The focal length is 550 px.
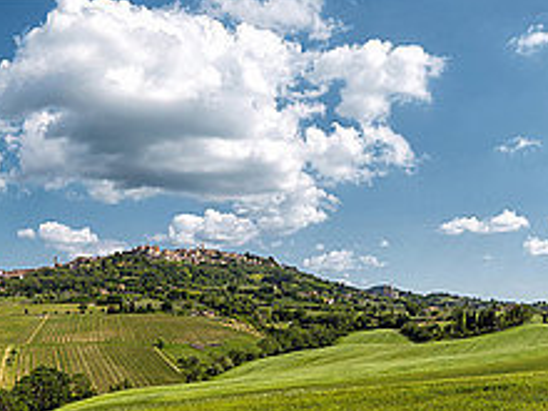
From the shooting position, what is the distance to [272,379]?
3044 inches

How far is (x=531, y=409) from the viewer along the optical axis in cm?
1864

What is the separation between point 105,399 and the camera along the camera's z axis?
275ft

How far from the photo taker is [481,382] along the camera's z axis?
102 ft

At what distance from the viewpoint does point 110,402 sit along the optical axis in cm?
7614

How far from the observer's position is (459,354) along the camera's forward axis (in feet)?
237

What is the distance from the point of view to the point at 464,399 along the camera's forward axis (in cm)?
2496

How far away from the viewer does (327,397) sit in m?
36.2
